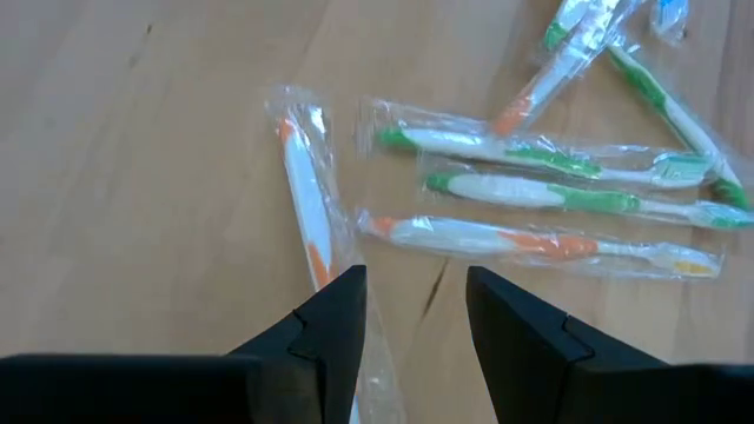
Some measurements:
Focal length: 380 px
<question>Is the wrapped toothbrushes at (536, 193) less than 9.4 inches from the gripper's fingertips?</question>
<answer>Yep.</answer>
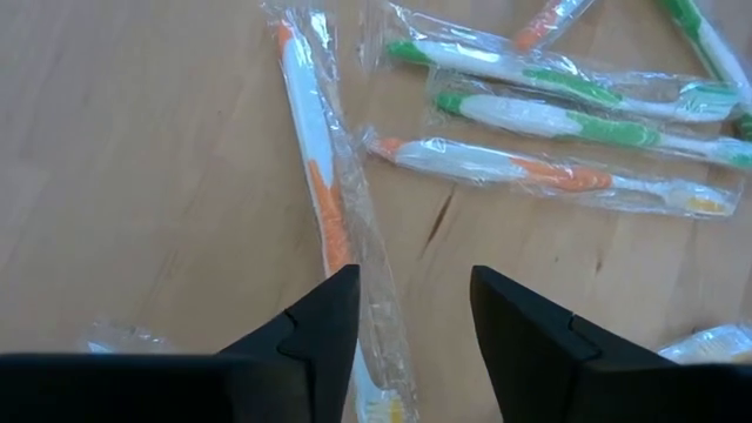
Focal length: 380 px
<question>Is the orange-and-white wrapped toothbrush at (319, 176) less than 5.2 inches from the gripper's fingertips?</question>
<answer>Yep.</answer>
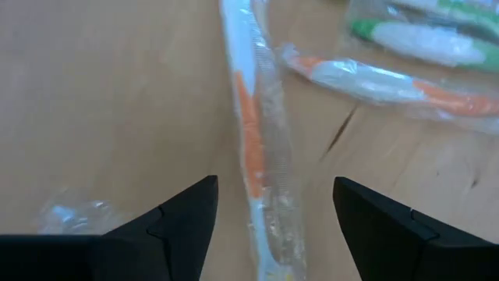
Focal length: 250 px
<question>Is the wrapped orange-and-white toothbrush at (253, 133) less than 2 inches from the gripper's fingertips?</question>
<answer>Yep.</answer>
